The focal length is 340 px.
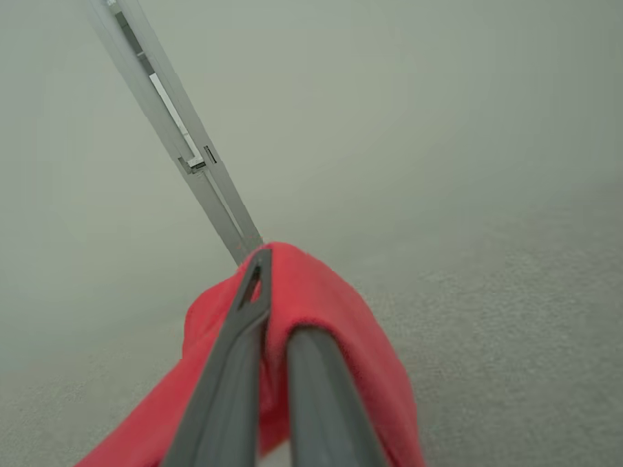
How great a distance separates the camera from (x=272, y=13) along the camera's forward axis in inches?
19.84

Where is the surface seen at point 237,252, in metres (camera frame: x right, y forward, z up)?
(-0.157, 0.701, -0.040)

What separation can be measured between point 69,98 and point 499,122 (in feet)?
2.427

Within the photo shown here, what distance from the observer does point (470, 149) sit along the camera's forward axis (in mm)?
639

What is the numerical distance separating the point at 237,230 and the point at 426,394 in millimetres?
508

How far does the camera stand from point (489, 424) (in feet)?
0.696

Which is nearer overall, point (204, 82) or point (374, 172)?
point (204, 82)

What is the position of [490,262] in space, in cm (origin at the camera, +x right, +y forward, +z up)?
(16.0, 33.2, -2.6)

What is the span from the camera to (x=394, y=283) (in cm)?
34.6

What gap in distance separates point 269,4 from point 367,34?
15.6 cm

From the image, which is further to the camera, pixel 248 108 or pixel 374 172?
pixel 374 172

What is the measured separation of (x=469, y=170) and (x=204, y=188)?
1.608 ft

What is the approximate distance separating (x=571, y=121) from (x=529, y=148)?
0.254ft

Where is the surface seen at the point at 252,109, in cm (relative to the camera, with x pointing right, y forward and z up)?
(-10.1, 56.8, 21.1)

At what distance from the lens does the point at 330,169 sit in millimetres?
631

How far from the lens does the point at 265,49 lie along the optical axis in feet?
1.726

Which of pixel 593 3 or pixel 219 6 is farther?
pixel 593 3

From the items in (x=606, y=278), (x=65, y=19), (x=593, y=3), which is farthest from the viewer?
(x=593, y=3)

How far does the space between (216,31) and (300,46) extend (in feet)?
0.437

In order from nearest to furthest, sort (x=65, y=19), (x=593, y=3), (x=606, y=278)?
(x=606, y=278), (x=65, y=19), (x=593, y=3)

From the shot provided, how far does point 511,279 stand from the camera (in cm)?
30.5

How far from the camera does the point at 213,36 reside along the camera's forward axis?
0.509 m

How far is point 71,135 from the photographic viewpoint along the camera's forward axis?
55.2 centimetres
